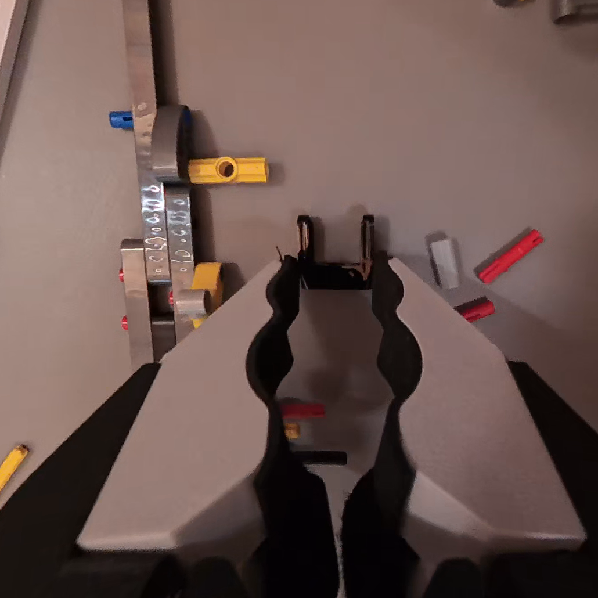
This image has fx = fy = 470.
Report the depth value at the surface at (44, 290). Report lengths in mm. 167
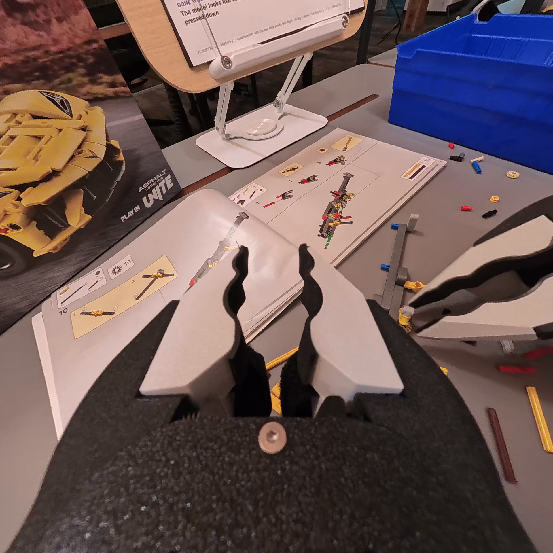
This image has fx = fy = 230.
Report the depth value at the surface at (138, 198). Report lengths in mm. 311
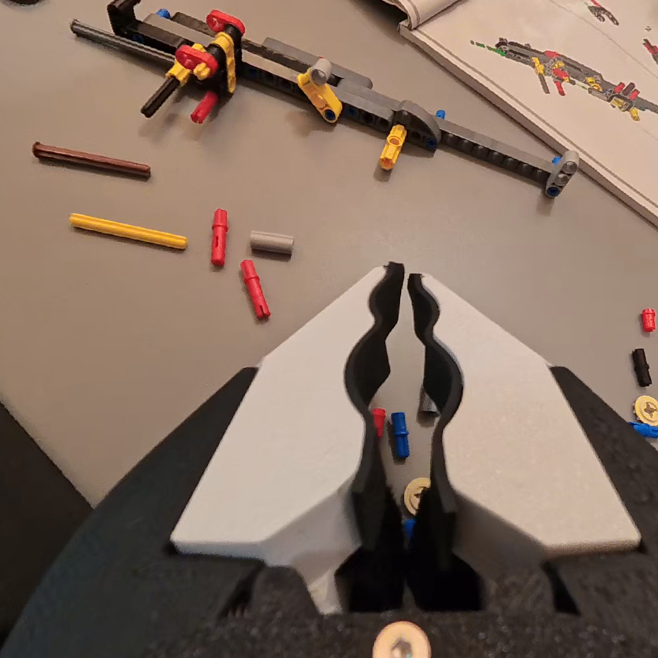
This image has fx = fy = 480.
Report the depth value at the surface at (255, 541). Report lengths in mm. 67
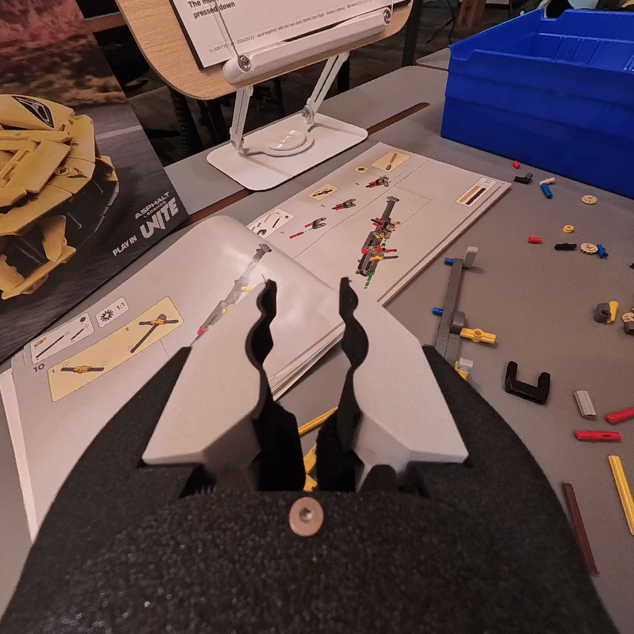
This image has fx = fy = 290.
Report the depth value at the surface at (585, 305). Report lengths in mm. 242
